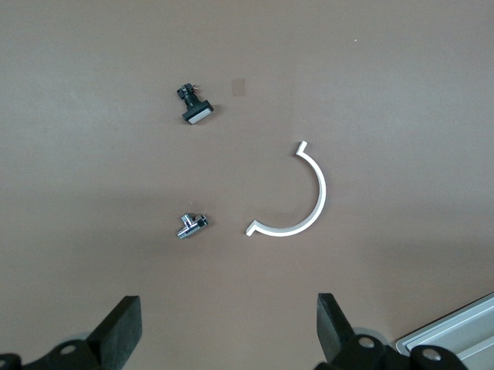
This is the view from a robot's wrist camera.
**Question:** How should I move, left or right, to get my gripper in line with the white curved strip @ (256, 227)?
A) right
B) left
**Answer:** A

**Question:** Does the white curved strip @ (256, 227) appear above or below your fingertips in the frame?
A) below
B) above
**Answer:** B

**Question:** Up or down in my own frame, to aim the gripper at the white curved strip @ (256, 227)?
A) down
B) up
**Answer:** A

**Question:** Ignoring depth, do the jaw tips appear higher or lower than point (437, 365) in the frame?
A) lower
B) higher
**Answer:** B

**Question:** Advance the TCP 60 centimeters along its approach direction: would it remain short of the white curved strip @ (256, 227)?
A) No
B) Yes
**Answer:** A

